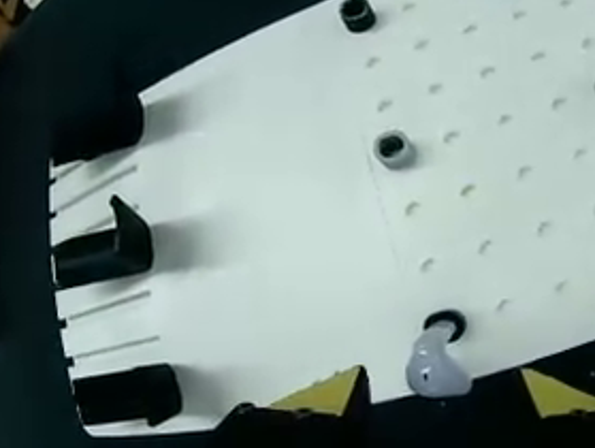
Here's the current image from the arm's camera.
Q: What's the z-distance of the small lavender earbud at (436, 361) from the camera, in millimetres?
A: 109
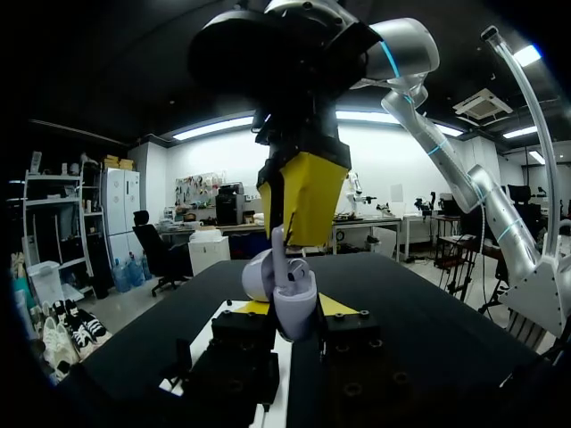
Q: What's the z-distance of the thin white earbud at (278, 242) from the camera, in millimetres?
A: 90
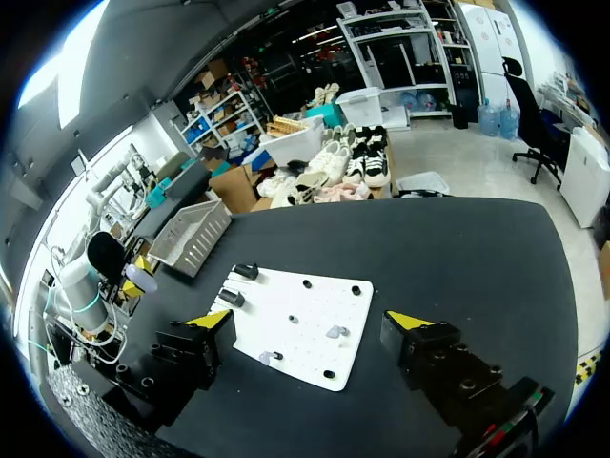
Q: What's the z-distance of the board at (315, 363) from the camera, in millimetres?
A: 227
